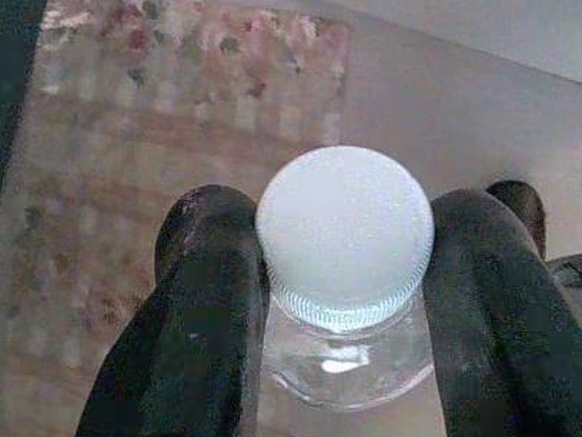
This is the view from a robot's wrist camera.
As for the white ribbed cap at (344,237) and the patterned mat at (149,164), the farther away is the patterned mat.
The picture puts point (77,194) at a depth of twenty-nine inches.
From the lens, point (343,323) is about three inches away.
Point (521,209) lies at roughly twenty-three inches from the camera.
